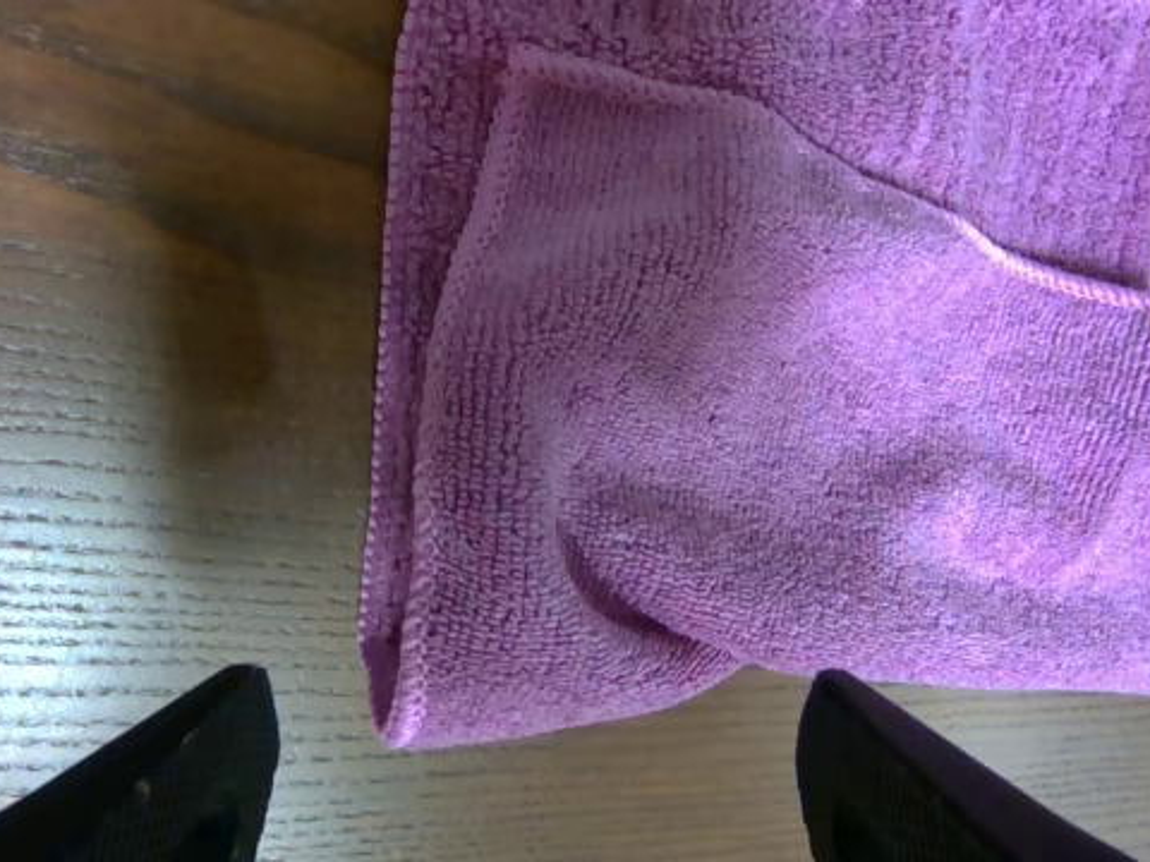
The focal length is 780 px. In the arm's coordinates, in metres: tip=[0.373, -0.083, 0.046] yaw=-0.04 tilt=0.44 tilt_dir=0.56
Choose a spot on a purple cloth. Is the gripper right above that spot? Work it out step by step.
Purple cloth: at (794, 439)
Going straight down, the gripper lands at: (474, 636)
Offset right in the picture ~ 0.070 m
Offset up in the picture ~ 0.020 m
Picture right, in the arm's axes = (cos(yaw), sin(yaw)) = (cos(-0.04), sin(-0.04)) = (0.999, -0.040)
Picture up, in the arm's axes = (-sin(yaw), cos(yaw)) = (0.040, 0.999)
Move = offset right * picture right + offset up * picture up = 0.070 * (0.999, -0.040) + 0.020 * (0.040, 0.999) = (0.071, 0.017) m
Goal = tip + move = (0.373, -0.083) + (0.071, 0.017) = (0.444, -0.066) m
Length of the move = sqrt(0.071**2 + 0.017**2) = 0.073 m
Lined up (within 0.02 m)? 0.073 >= 0.02, so no
